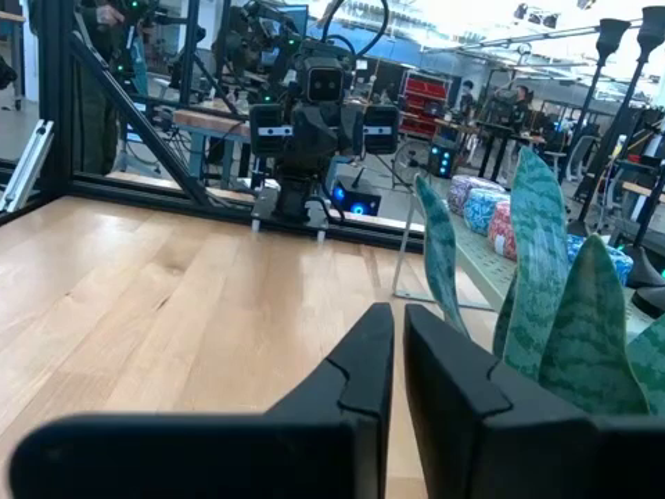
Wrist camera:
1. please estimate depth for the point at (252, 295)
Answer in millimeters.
Its depth is about 521 millimeters.
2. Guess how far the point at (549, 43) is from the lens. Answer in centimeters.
The depth is 436.5 centimeters.
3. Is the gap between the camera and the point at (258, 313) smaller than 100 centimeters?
yes
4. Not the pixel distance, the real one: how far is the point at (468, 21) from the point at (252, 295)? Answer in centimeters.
Approximately 477.5 centimeters.
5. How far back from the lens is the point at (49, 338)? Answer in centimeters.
About 38.3 centimeters.
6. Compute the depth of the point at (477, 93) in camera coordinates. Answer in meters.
Around 4.580 meters.
